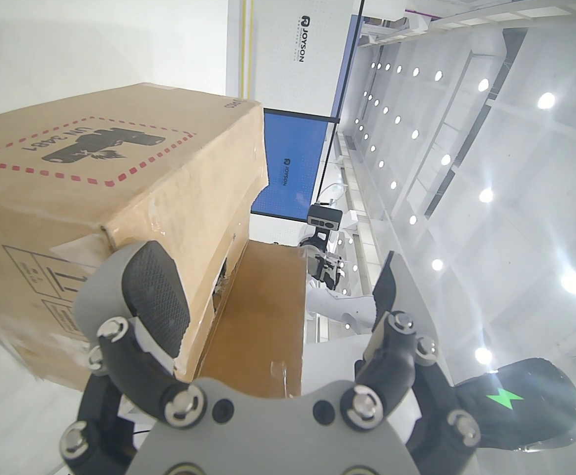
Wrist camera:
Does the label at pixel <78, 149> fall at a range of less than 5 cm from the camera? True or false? false
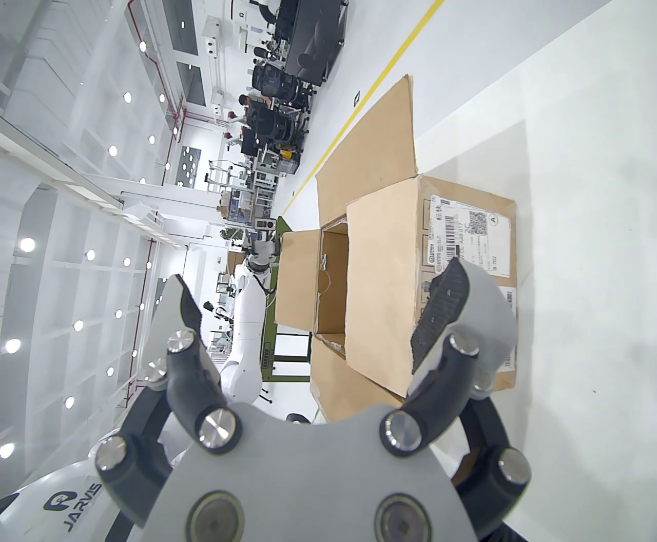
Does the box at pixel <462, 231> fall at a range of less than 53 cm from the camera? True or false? true
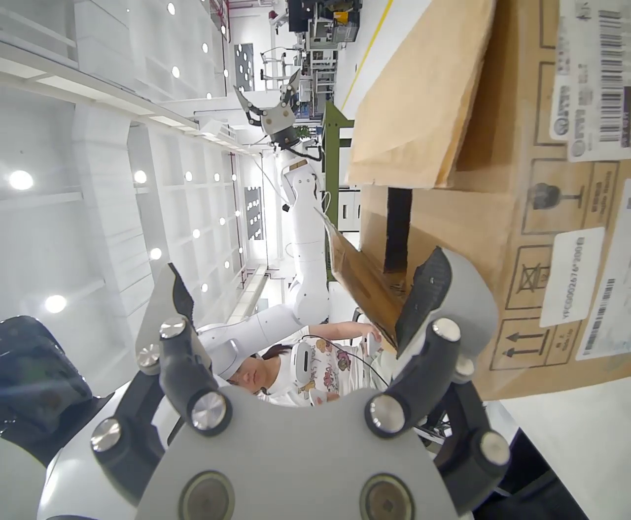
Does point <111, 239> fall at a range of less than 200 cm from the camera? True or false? false
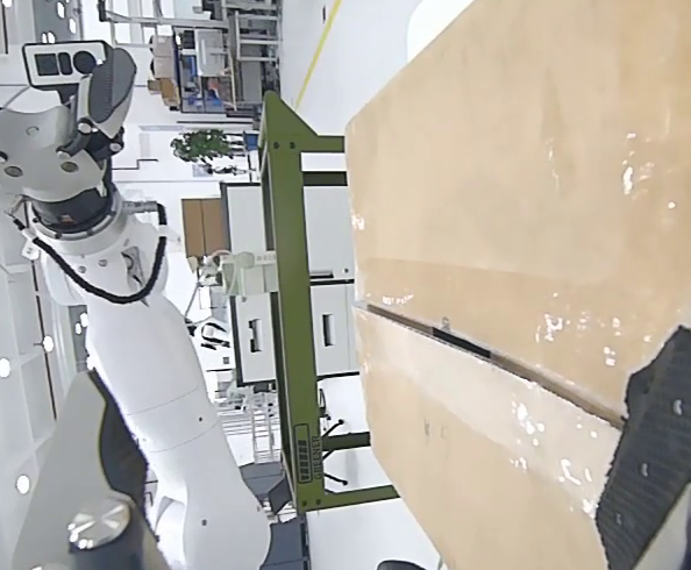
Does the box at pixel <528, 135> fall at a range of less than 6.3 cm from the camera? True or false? false
